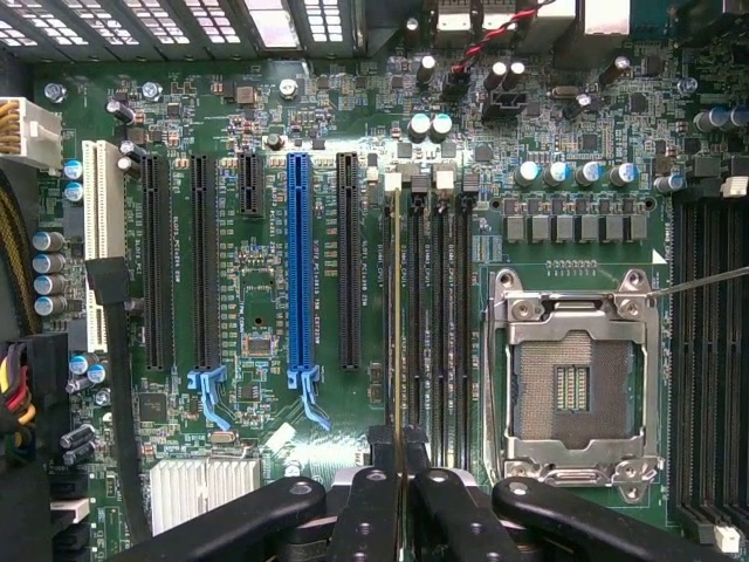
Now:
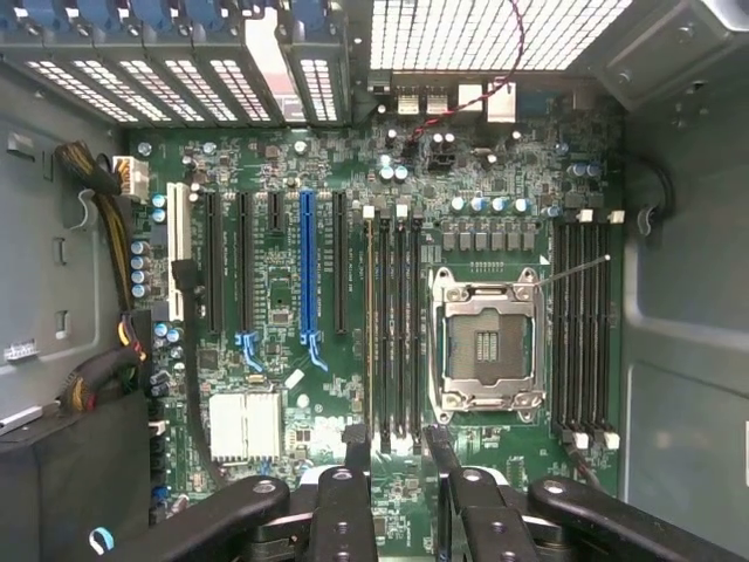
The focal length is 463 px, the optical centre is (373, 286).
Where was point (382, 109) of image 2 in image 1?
[412, 25]
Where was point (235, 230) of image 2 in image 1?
[190, 213]
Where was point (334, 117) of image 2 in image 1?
[339, 40]
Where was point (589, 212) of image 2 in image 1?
[741, 180]
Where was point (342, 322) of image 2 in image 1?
[352, 353]
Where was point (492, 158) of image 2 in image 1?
[584, 99]
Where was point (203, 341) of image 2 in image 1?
[144, 380]
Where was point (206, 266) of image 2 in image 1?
[145, 268]
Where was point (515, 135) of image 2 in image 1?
[620, 63]
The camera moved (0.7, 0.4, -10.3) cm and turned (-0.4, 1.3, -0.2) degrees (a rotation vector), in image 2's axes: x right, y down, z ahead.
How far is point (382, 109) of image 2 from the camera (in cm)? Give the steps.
In image 1: (412, 25)
Lens distortion: small
Corrected for the turn = (412, 25) rotated by (0.4, -1.3, 0.2) degrees = (402, 21)
Disparity in y = 21 - 109 = -88 px
Pixels from centre = 21 - 286 = -265 px
Depth = (focal length * move down - pixels from centre * move ahead) / disparity = (463 * 0.4 - (-265) * (-10.3)) / (-88) = (185.2 - 2729.5) / (-88) = -2544.3 / (-88) = 28.9 cm
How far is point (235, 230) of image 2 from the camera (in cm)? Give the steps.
In image 1: (190, 213)
Lens distortion: small
Corrected for the turn = (190, 213) rotated by (0.4, -1.3, 0.2) degrees = (178, 208)
Disparity in x = 178 - 235 = -57 px
Pixels from centre = 178 - 373 = -195 px
Depth = (focal length * move right - pixels from centre * move ahead) / disparity = (463 * 0.7 - (-195) * (-10.3)) / (-57) = (324.1 - 2008.5) / (-57) = -1684.4 / (-57) = 29.6 cm
